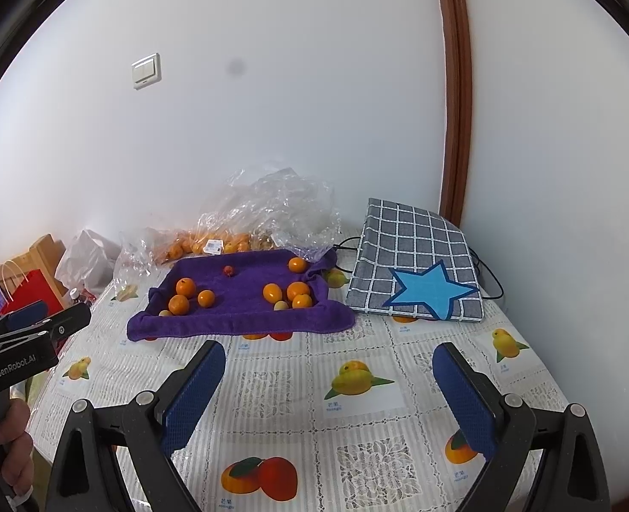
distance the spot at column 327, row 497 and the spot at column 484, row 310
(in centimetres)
The Euclidean distance from the spot at column 327, row 497 to the spot at column 484, row 310 measures 38.4 centimetres.
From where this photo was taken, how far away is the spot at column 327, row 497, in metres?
From the lens, the spot at column 327, row 497 is about 0.177 metres away.
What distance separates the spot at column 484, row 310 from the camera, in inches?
The estimated depth of the spot at column 484, row 310 from the camera is 15.2 inches.
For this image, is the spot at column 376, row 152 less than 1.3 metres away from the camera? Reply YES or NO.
YES
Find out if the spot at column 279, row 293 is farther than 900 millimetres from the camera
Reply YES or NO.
NO
